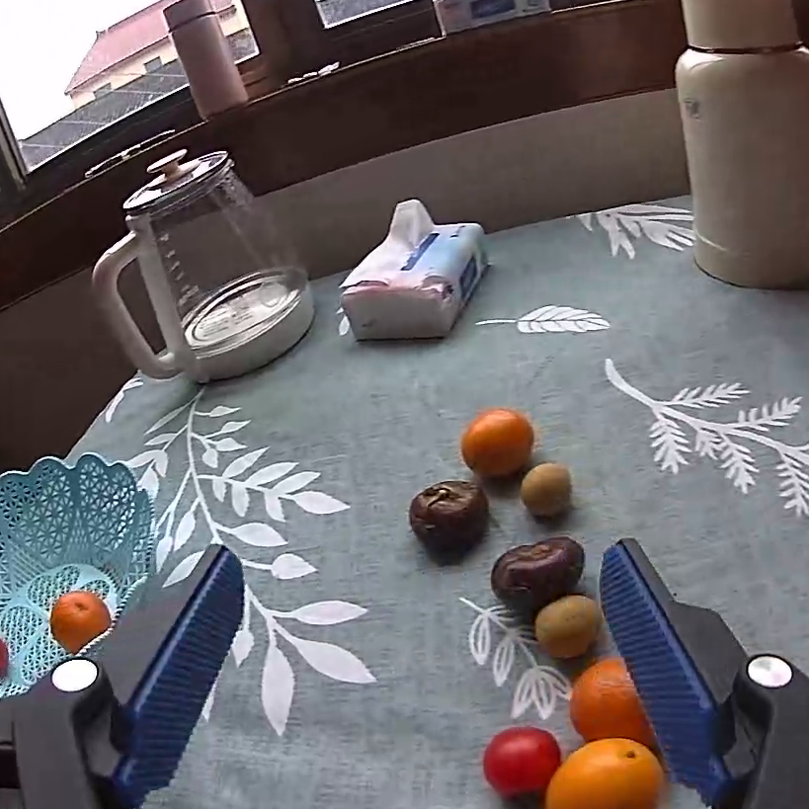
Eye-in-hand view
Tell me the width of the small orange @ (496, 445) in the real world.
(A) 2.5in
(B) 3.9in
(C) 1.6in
(C)
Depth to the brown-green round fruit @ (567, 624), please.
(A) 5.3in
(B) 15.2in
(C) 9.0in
(C)
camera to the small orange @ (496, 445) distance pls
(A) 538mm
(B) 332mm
(B)
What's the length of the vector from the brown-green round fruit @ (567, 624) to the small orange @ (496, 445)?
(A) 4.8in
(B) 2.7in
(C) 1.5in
(A)
